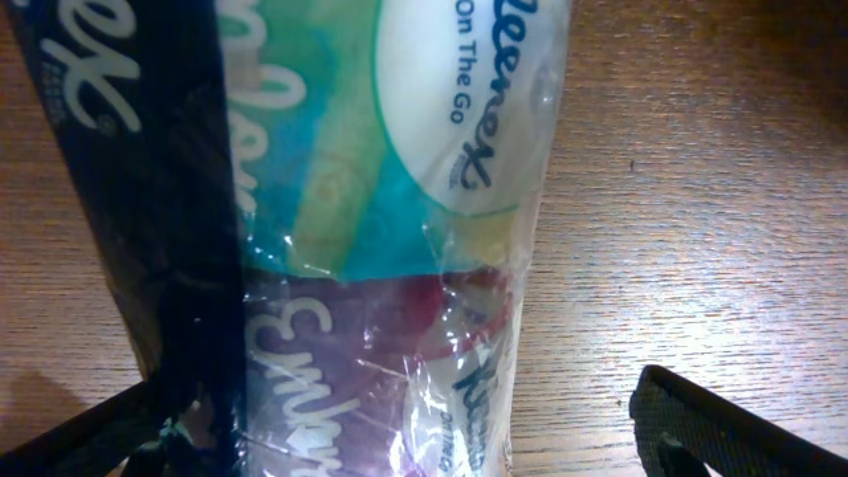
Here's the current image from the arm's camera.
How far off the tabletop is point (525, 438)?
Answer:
0 inches
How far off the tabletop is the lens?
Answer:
4 inches
